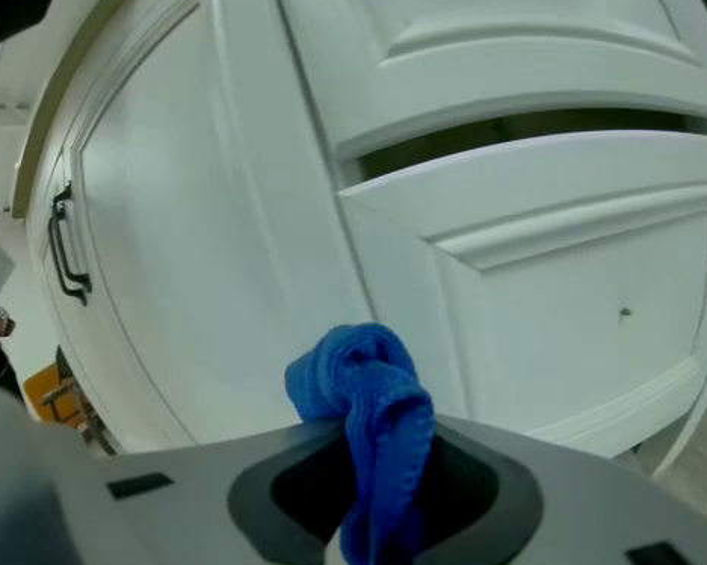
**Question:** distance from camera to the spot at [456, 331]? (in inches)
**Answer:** 4.2 inches

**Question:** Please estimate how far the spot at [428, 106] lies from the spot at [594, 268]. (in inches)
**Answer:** 4.6 inches

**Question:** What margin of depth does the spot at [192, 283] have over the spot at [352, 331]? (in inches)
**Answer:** 2.0 inches

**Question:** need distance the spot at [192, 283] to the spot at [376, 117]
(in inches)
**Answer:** 5.7 inches

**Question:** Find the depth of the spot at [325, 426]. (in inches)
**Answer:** 3.0 inches

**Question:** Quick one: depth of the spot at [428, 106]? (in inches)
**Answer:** 3.3 inches

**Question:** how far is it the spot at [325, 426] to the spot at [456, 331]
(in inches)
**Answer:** 3.1 inches

